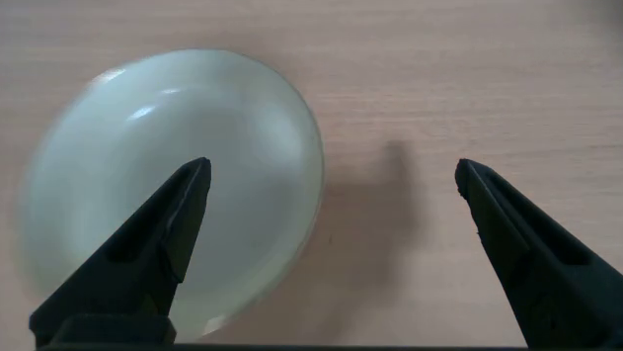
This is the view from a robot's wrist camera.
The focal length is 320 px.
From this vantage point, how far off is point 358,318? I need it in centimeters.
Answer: 14.4
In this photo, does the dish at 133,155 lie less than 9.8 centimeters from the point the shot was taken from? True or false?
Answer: false
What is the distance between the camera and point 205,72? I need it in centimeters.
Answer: 19.1
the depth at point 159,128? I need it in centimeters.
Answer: 19.1
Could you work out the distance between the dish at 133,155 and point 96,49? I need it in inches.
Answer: 3.9
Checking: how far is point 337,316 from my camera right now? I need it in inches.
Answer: 5.7
